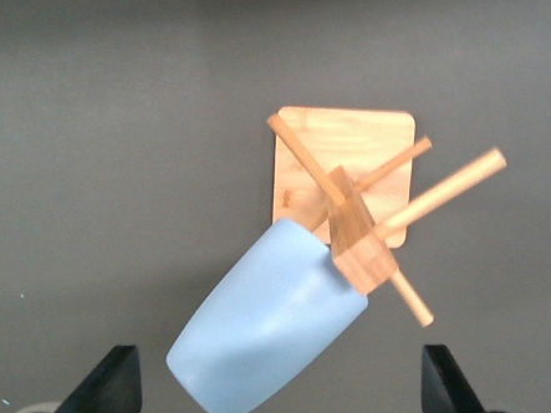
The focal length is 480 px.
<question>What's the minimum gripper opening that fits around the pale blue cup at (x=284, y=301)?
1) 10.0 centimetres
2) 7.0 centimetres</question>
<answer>2)</answer>
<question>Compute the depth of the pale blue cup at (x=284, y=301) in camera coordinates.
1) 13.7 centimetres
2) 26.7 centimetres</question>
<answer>2)</answer>
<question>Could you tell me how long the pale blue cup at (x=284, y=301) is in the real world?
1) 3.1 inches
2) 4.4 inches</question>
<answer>2)</answer>
